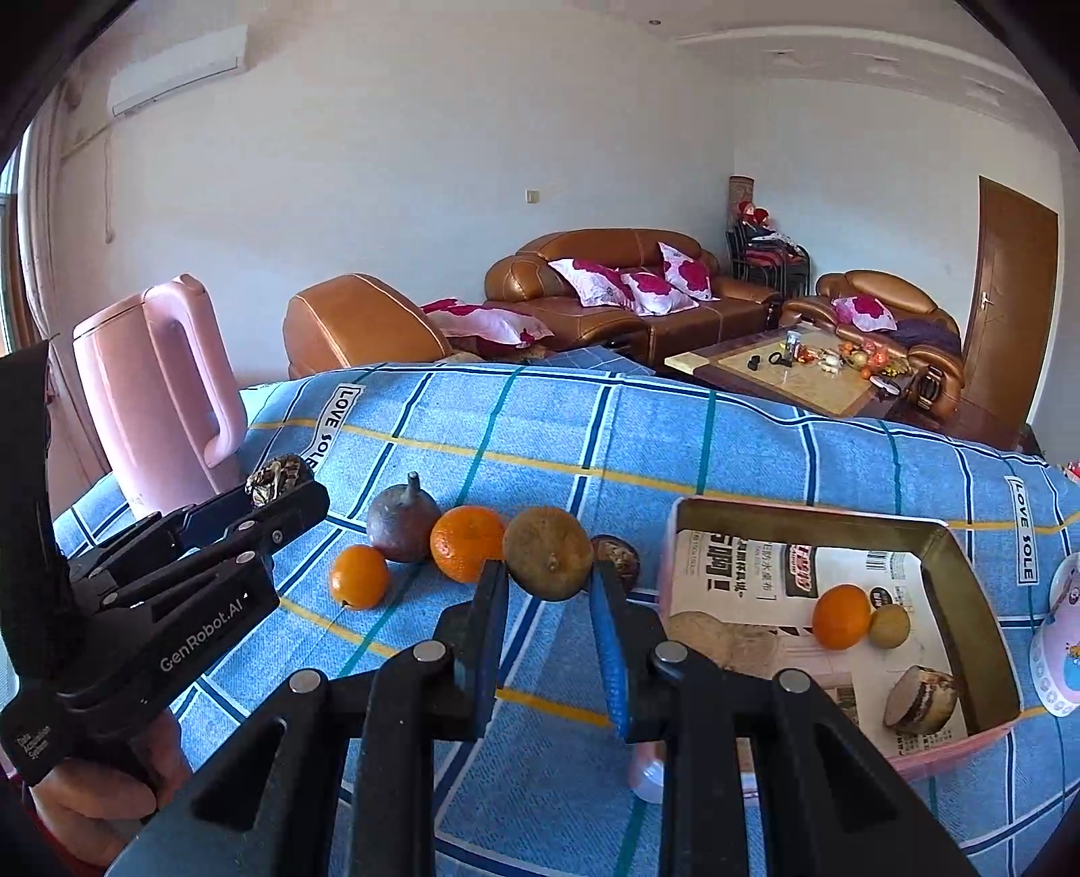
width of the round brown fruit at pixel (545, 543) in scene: 2.5 cm
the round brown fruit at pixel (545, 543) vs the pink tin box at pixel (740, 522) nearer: The round brown fruit
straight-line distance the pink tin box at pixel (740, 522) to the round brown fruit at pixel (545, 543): 15.4 cm
